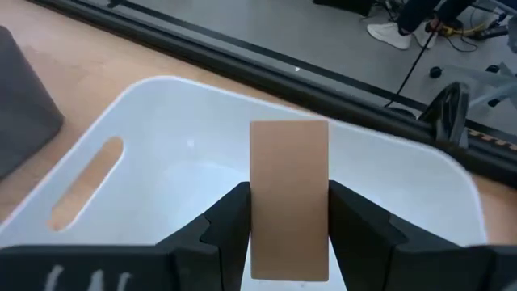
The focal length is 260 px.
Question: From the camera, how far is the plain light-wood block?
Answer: 3.8 inches

